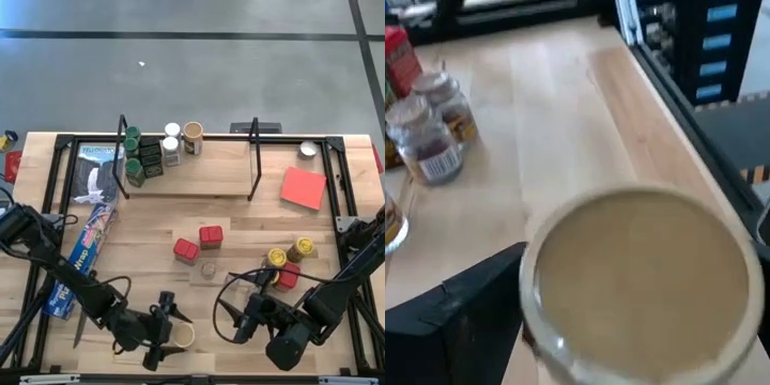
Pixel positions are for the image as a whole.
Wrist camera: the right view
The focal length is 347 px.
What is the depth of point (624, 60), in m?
0.392
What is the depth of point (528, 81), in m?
0.377
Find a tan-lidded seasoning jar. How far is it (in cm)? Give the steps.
Pixel: (639, 280)
Opposite edges: (519, 284), (762, 284)
Span in pixels = 762 - 519 = 243 px
Actual span: about 5.7 cm
Distance = focal length * actual span / span in pixels = 347 * 5.7 / 243 = 8.1 cm
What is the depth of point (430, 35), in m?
0.459
